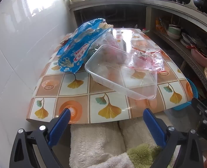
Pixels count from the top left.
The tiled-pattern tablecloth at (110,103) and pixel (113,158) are 12.9 cm apart.
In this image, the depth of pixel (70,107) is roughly 21.0 cm.
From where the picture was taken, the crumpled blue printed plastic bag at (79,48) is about 26.0 cm away.
